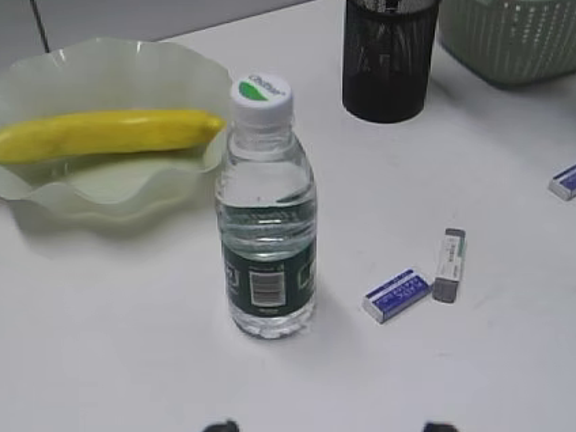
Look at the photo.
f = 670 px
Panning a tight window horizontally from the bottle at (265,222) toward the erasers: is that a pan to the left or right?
right
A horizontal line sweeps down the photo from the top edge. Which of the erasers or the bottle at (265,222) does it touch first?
the bottle
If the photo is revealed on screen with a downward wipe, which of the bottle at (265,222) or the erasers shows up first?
the bottle
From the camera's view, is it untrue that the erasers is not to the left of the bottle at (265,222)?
no
